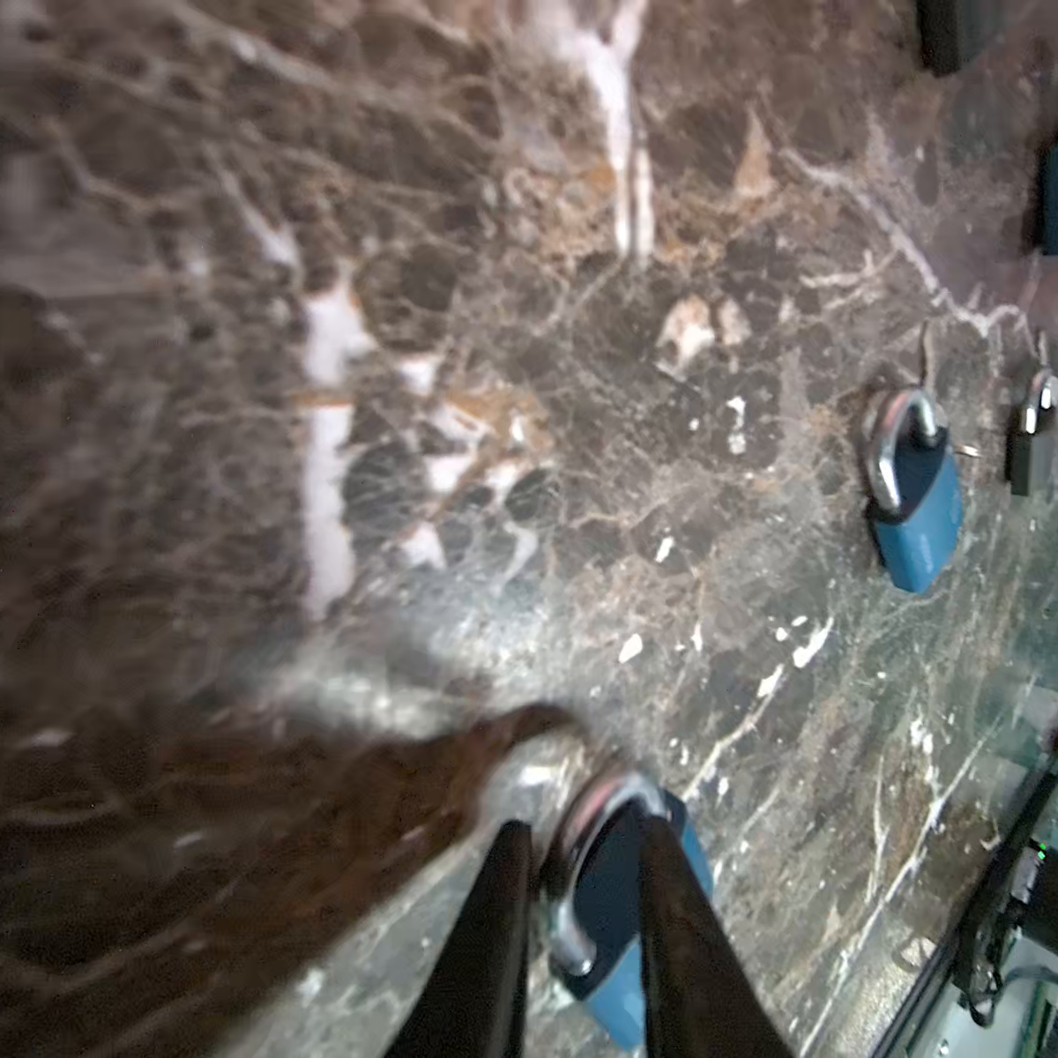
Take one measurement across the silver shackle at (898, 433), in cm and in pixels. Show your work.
Real span: about 3.1 cm
Edge pixels: (869, 485), (924, 390)
Span in pixels = sqrt((924 - 869)^2 + (485 - 390)^2) = 110 px
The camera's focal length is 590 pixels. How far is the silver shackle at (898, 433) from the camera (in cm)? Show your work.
Distance from the camera = focal length * real span / span in pixels = 590 * 3.1 / 110 = 16.6 cm
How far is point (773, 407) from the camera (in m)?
0.139
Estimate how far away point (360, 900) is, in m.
0.090
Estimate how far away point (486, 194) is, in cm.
8.3
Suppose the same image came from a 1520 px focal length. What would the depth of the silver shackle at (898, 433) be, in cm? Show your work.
Distance from the camera = focal length * real span / span in pixels = 1520 * 3.1 / 110 = 42.8 cm
